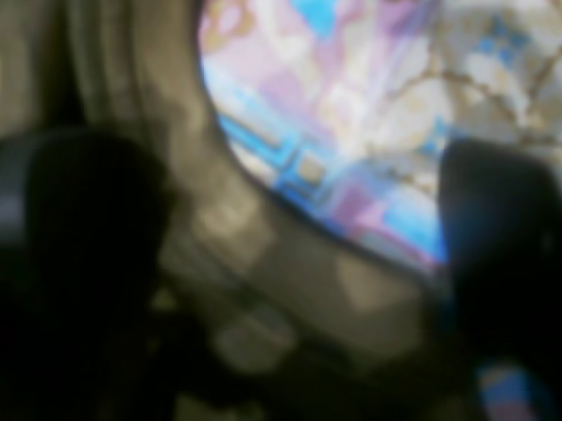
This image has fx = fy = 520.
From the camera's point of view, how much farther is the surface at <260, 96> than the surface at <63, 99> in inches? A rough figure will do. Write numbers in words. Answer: One inch
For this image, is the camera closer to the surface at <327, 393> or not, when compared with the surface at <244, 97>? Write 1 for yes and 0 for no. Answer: 1
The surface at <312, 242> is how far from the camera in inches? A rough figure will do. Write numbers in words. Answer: Four inches
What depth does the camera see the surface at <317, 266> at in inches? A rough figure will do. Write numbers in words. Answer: Four inches
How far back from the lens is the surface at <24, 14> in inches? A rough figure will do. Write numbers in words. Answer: Four inches
